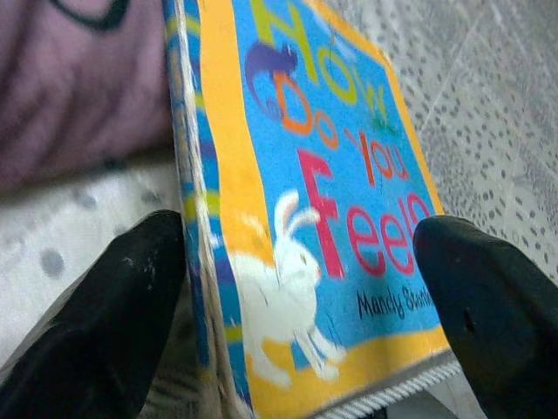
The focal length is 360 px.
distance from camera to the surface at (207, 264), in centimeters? 7.7
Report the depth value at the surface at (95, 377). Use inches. 2.3
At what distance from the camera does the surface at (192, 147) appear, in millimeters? 85
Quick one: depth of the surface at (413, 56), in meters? 0.232
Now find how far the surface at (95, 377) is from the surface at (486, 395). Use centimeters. 7.2
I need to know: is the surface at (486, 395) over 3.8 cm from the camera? yep
